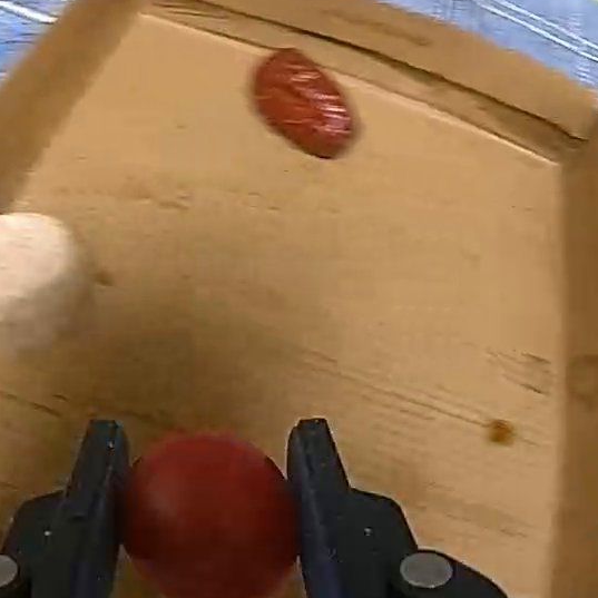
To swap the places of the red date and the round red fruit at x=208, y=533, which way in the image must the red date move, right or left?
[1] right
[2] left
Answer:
[2] left
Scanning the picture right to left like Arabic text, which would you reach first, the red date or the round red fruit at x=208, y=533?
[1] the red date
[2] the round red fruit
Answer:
[1] the red date
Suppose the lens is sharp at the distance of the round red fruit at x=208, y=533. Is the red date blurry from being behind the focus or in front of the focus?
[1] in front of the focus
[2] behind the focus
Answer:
[2] behind the focus
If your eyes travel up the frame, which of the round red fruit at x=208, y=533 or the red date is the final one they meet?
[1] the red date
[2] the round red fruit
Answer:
[1] the red date
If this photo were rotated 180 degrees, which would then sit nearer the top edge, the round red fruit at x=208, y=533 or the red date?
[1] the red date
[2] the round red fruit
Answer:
[2] the round red fruit
